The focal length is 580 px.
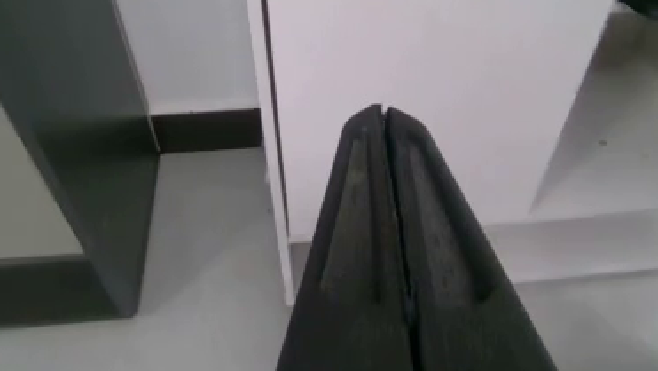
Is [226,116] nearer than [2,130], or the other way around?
[2,130]

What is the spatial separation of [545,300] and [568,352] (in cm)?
6.1

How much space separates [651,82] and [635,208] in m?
0.20

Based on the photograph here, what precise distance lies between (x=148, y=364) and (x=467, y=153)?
0.39 metres

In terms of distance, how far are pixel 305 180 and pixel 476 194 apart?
0.16 metres

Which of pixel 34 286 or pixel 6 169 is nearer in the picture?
pixel 6 169

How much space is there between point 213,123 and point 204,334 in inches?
10.83

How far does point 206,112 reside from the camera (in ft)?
2.45

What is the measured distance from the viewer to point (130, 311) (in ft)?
2.06

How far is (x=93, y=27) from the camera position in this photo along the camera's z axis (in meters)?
0.56

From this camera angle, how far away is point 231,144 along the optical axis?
786 millimetres

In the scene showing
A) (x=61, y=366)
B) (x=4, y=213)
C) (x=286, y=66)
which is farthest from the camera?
(x=61, y=366)

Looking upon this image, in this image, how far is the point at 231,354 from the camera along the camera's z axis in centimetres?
61.4

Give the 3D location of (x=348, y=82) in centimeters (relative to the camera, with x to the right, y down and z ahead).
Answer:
(1.4, -7.3, 40.8)

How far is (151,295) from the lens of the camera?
2.149 ft

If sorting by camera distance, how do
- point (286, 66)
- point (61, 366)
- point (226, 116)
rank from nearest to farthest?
point (286, 66), point (61, 366), point (226, 116)

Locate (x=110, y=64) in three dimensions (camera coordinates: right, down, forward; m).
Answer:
(-0.228, -0.127, 0.602)

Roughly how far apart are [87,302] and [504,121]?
0.44 m

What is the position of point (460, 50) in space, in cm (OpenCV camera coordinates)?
(9.1, -9.4, 39.6)

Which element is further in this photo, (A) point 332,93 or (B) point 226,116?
(B) point 226,116

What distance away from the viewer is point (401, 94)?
0.42m

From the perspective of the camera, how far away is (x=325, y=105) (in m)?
0.42

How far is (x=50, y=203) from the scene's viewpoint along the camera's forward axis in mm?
478
